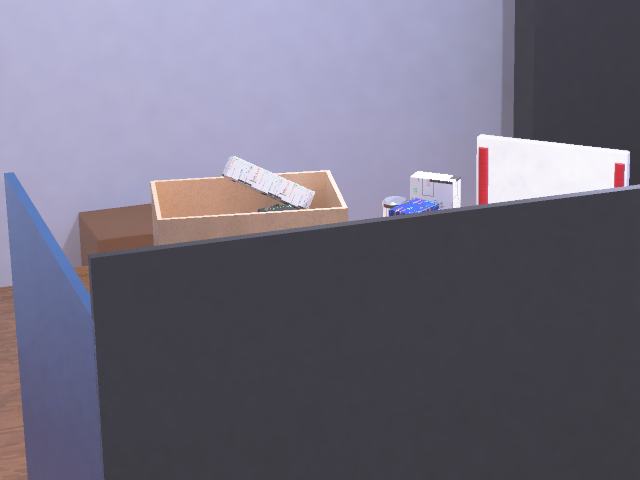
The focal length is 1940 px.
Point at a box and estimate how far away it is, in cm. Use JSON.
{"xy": [267, 183], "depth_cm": 403.3}
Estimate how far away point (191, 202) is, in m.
4.102
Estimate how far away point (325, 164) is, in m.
6.884
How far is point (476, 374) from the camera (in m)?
3.461
